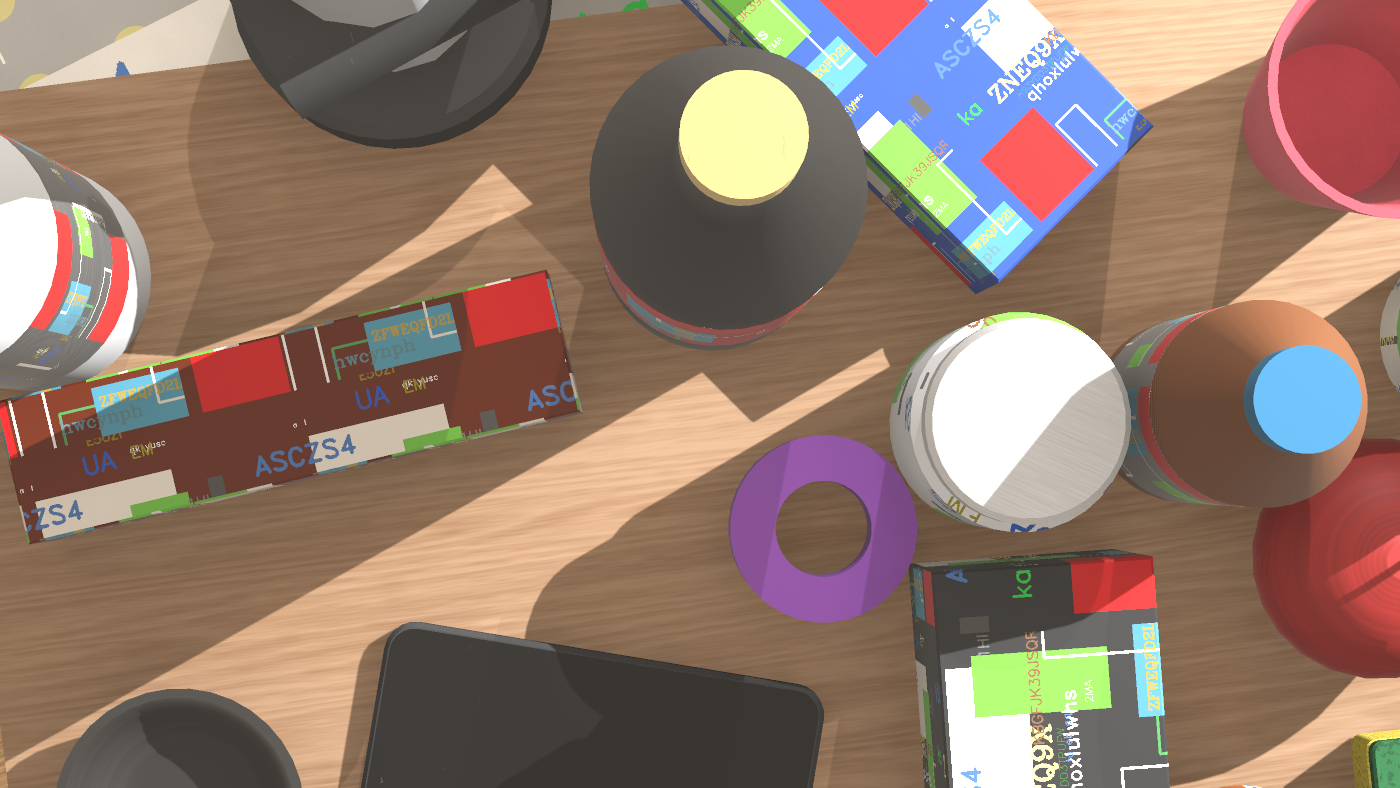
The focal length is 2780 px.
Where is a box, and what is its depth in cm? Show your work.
Location: (288, 407)
Edges: (271, 335), (305, 479)
Apparent size = sqrt((305 - 271)**2 + (479 - 335)**2) = 148 px
Physical size ~ 4.8 cm
Depth = focal length * physical size / apparent size = 2780 * 4.8 / 148 = 90.2 cm
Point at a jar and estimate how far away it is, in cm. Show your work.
Location: (1011, 423)
Edges: (1010, 313), (1010, 531)
Apparent size = 531 - 313 = 218 px
Physical size ~ 6.6 cm
Depth = focal length * physical size / apparent size = 2780 * 6.6 / 218 = 84.2 cm
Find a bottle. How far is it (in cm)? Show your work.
Location: (1241, 406)
Edges: (1233, 304), (1247, 506)
Apparent size = sqrt((1247 - 1233)**2 + (506 - 304)**2) = 202 px
Physical size ~ 5.9 cm
Depth = focal length * physical size / apparent size = 2780 * 5.9 / 202 = 81.2 cm
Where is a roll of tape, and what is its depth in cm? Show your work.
Location: (875, 555)
Edges: (729, 528), (916, 528)
Apparent size = 916 - 729 = 187 px
Physical size ~ 6.2 cm
Depth = focal length * physical size / apparent size = 2780 * 6.2 / 187 = 92.2 cm
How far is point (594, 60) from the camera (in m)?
0.944
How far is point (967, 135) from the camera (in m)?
0.885
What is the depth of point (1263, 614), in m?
0.945
